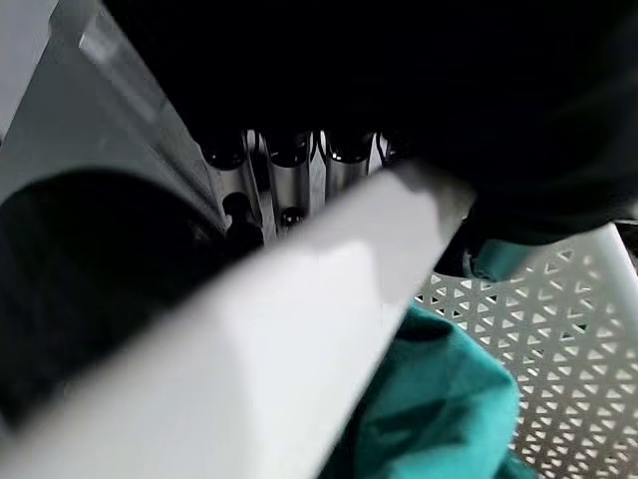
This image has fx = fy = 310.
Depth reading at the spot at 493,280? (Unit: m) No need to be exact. 0.09 m
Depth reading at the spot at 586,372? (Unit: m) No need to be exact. 0.19 m
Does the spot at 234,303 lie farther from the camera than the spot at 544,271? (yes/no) no
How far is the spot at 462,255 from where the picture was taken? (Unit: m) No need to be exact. 0.09 m
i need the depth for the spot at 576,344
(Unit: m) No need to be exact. 0.18 m
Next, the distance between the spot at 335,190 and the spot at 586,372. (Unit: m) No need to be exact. 0.20 m
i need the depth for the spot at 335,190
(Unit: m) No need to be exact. 0.09 m
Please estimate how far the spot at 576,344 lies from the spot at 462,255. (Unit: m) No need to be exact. 0.15 m
